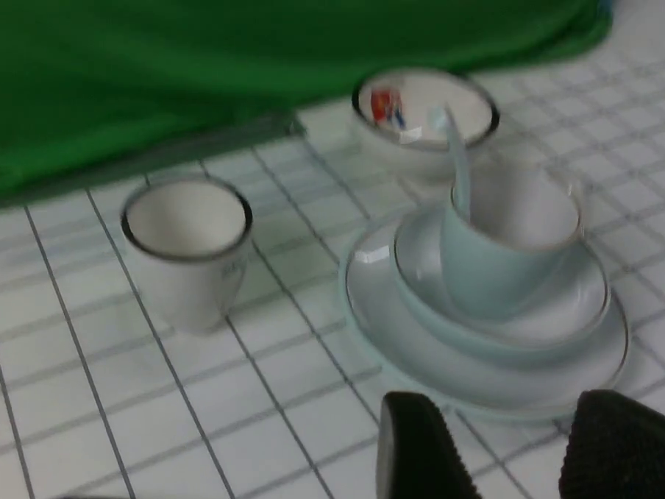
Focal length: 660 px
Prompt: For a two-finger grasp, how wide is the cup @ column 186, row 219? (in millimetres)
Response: 70

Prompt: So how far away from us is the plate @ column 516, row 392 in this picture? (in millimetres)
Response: 399

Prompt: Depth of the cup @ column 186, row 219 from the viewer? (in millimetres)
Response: 425

